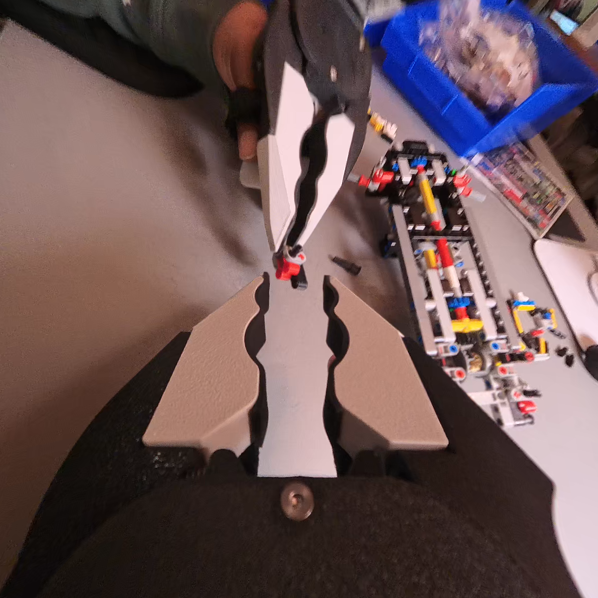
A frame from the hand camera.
Prompt: Let me know the depth of the surface at x=423, y=577. Answer in a sentence.
Response: The distance between the lens and the surface at x=423, y=577 is 1.6in.

Prompt: The surface at x=118, y=45 from the surface at x=506, y=390, distance? Answer in a sentence.
Response: Taking depth into account, the surface at x=118, y=45 and the surface at x=506, y=390 are 15.7in apart.

Prompt: How far away does the surface at x=412, y=136 sit from the point where this was shot? Answer in a sentence.
Response: The surface at x=412, y=136 sits 14.7in from the camera.

